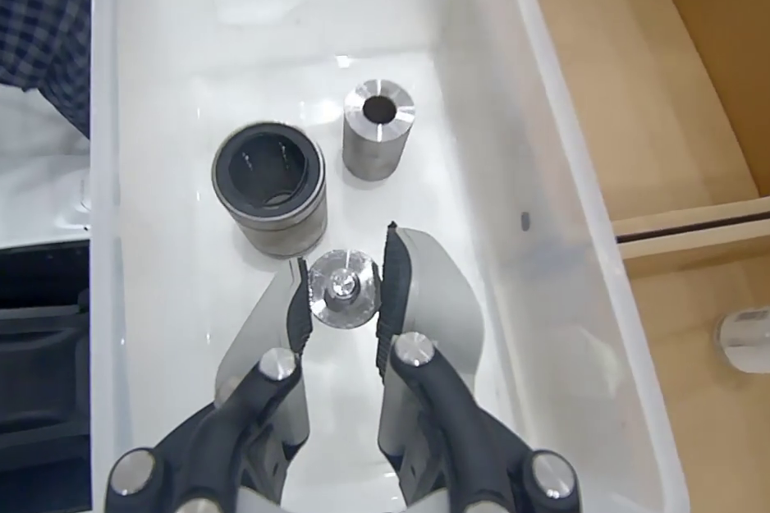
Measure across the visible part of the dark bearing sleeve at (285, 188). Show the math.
Actual size ≈ 4.9 cm
Edge pixels: (216, 194), (325, 186)
Apparent size = √((325 − 216)² + (194 − 186)²) = 109 px
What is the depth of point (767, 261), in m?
0.25
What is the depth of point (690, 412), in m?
0.22
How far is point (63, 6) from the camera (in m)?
0.40
